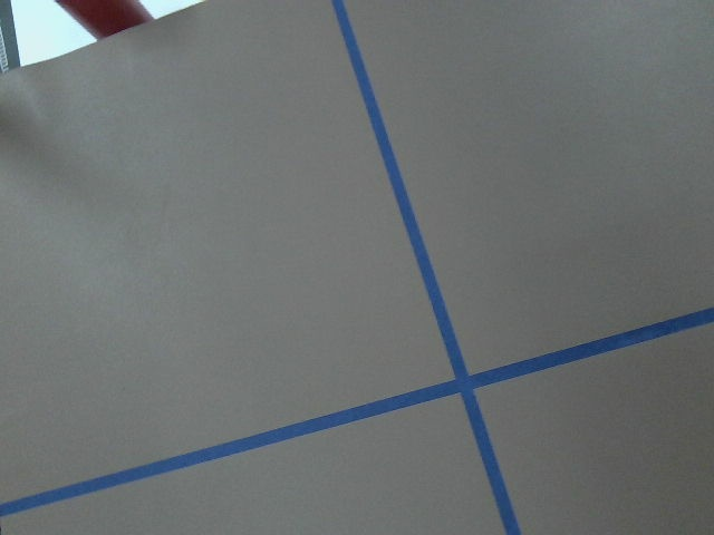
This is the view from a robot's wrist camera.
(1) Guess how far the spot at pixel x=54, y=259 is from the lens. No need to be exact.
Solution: 466 mm.
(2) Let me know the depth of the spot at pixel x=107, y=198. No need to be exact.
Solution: 469 mm.
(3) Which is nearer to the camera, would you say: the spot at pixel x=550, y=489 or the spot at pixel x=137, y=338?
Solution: The spot at pixel x=550, y=489.
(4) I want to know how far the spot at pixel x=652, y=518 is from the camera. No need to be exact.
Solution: 360 mm.
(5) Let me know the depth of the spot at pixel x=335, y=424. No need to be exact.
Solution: 406 mm.
